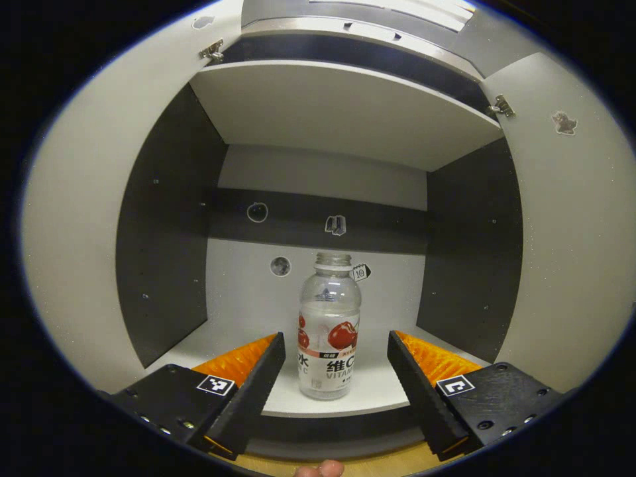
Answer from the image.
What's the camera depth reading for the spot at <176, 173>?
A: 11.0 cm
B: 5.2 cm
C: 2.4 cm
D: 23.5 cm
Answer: D: 23.5 cm
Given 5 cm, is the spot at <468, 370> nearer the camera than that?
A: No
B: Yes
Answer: A: No
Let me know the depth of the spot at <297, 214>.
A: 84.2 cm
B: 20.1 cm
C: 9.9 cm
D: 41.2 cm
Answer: D: 41.2 cm
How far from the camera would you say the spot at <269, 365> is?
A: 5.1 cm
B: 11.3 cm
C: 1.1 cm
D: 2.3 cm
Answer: B: 11.3 cm
